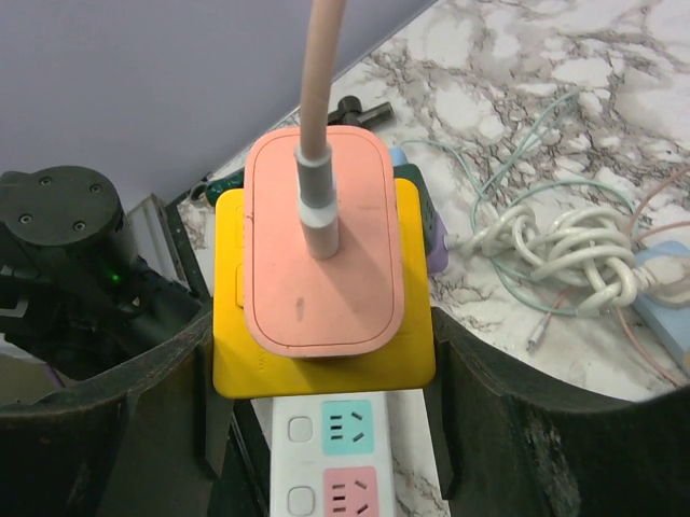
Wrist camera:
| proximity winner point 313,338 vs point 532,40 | point 313,338 |
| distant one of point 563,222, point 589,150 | point 589,150 |
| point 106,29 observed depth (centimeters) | 49.4 |
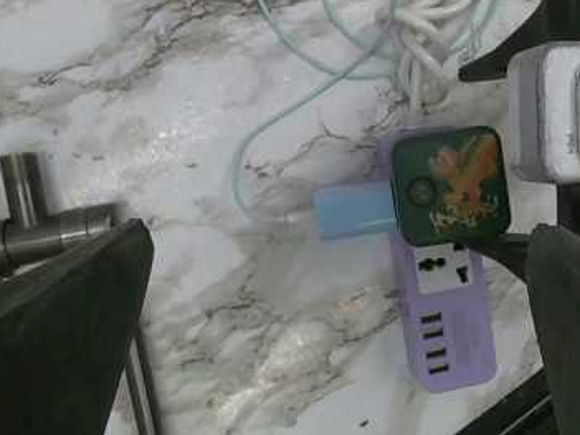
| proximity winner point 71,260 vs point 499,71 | point 71,260 |
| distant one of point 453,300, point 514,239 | point 453,300 |
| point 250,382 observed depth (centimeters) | 41.5 |
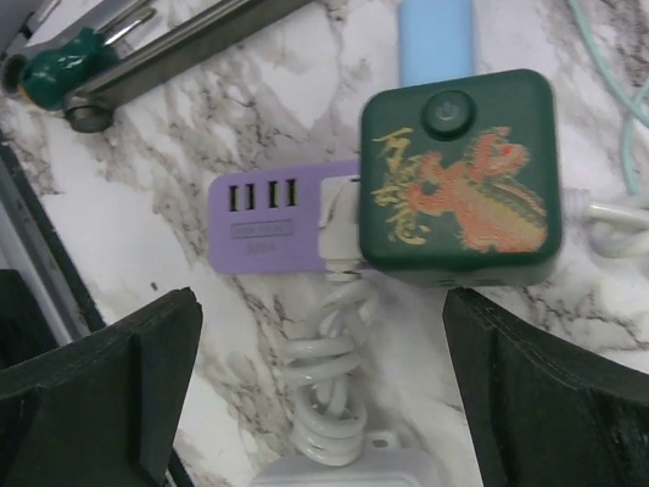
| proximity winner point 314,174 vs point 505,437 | point 505,437 |
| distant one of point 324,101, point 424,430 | point 324,101 |
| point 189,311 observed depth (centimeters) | 14.2 |
